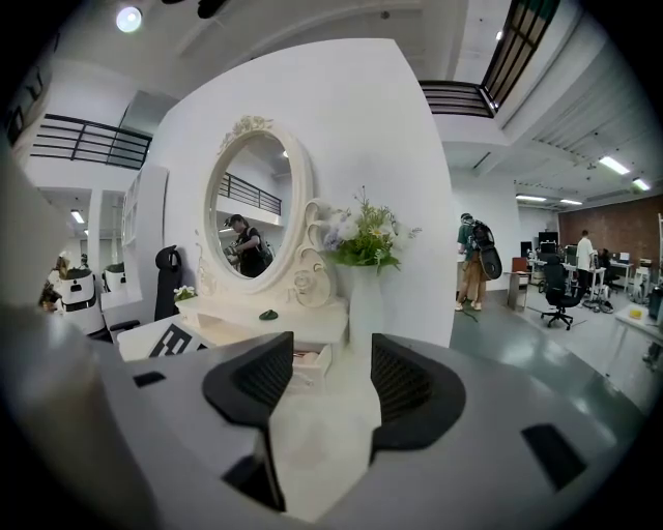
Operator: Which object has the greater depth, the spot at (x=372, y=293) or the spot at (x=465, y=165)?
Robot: the spot at (x=465, y=165)
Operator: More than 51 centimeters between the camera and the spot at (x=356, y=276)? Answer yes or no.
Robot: no
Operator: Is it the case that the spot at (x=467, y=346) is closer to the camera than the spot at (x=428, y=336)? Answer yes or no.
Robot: no
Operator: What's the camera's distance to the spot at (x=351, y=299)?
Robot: about 39.6 centimeters
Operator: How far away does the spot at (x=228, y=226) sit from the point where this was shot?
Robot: about 59.1 centimeters
